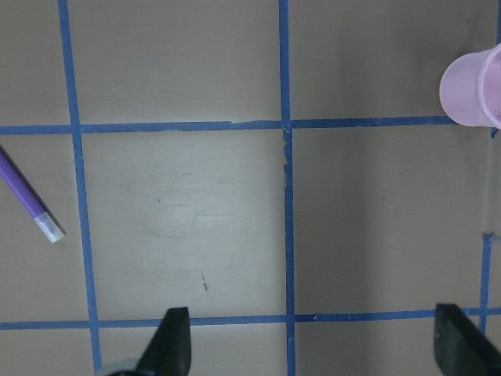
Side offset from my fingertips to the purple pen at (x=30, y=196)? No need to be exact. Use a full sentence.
The lateral move that lines the hand up with the purple pen at (x=30, y=196) is 30 cm left.
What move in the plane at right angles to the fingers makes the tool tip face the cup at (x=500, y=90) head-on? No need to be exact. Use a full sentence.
Relative to where the gripper currently aims, the cup at (x=500, y=90) lies 23 cm right and 11 cm up.
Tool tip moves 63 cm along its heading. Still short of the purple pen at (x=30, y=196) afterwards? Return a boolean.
False
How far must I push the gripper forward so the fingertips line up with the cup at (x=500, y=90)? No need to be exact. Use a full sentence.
Along the gripper's pointing direction, the cup at (x=500, y=90) lies ahead of the fingertips by 31 cm.
